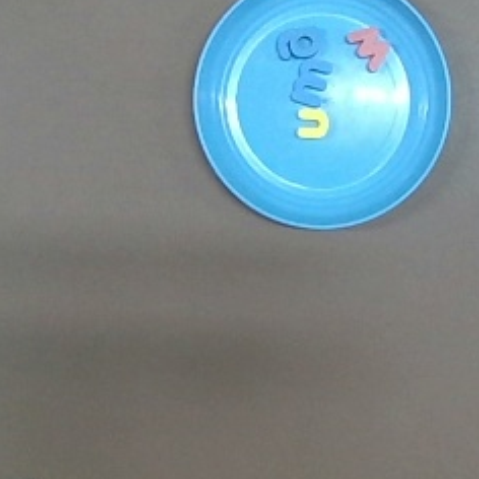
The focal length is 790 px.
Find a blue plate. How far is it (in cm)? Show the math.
Position in the image: (323, 84)
Opposite edges: (195, 99), (449, 99)
Size in pixels = 449 − 195 = 254 px
Real size ≈ 19.5 cm
Depth = focal length × real size / size in pixels = 790 × 19.5 / 254 = 60.6 cm
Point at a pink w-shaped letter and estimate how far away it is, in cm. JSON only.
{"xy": [368, 39], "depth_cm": 61.4}
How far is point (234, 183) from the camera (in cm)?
61.0
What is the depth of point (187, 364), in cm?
64.1
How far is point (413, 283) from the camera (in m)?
0.631
